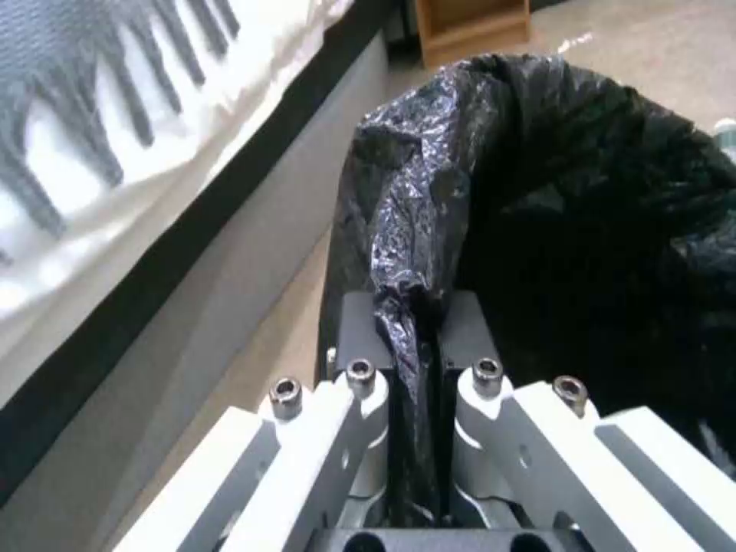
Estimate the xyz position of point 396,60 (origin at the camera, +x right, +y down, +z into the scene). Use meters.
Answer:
(0.119, -0.729, 1.666)

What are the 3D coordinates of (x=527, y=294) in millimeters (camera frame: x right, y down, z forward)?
(86, 6, 204)

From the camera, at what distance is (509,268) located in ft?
0.642

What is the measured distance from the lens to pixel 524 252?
193 mm

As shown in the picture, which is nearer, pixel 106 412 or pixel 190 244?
pixel 106 412

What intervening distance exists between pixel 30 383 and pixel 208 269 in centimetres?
24.6

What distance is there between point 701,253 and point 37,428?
570mm

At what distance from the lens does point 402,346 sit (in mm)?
103

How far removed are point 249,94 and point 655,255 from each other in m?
0.535

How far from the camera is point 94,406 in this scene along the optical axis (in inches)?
17.85

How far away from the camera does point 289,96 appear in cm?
75.6

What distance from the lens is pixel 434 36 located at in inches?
59.46

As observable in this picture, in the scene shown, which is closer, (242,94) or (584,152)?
(584,152)

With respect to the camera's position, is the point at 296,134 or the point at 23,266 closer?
the point at 23,266

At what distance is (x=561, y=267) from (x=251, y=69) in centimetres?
51.5

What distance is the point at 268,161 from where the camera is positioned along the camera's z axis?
27.71 inches

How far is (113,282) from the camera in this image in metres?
0.411

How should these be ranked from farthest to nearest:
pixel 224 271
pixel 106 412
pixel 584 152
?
1. pixel 224 271
2. pixel 106 412
3. pixel 584 152

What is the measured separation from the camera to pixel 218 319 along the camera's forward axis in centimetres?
61.4

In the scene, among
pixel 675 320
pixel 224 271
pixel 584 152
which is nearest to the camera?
pixel 584 152

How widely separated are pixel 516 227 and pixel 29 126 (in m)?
0.405

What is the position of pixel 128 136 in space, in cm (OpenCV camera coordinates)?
(-26.2, -11.7, 40.4)

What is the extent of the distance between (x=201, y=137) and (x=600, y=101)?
18.15 inches
